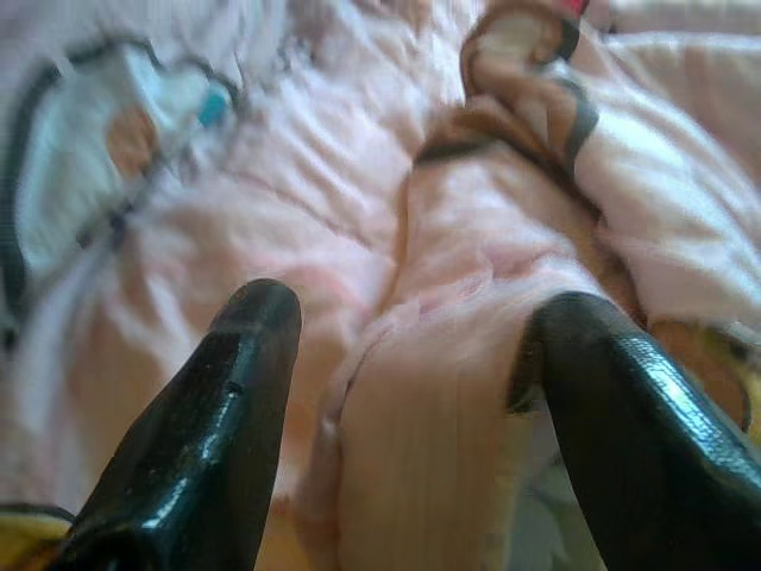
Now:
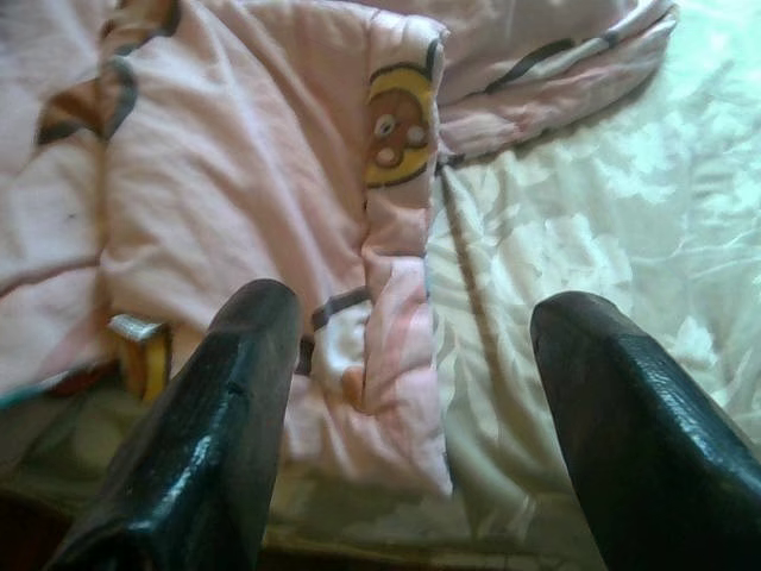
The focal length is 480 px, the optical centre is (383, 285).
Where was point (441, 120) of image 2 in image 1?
out of view
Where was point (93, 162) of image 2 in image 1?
[521, 180]
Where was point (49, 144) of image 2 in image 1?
[444, 161]
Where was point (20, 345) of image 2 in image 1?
hidden
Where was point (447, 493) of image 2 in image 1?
out of view
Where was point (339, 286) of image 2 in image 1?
out of view
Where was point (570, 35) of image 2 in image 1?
out of view
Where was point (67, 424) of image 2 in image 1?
hidden
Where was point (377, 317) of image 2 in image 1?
out of view
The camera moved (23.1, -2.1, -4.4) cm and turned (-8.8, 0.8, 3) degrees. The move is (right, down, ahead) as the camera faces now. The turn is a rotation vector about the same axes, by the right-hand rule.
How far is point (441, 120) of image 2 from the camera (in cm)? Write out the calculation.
In image 1: out of view, so can't triangulate
Depth ≈ 37.6 cm
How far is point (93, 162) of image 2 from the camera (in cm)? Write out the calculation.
In image 1: (521, 180)
Lens distortion: small
With the camera's turn undone = (521, 180) rotated by (8.8, -0.8, -3) degrees = (512, 93)
Parallax in x = 512 - 93 = 419 px
Pixels from centre = 512 - 383 = 129 px
Depth = (focal length * move right - pixels from centre * move ahead) / parallax = (480 * 23.1 - 129 * (-4.4)) / 419 = (11088 - (-567.6)) / 419 = 11655.6 / 419 = 27.8 cm
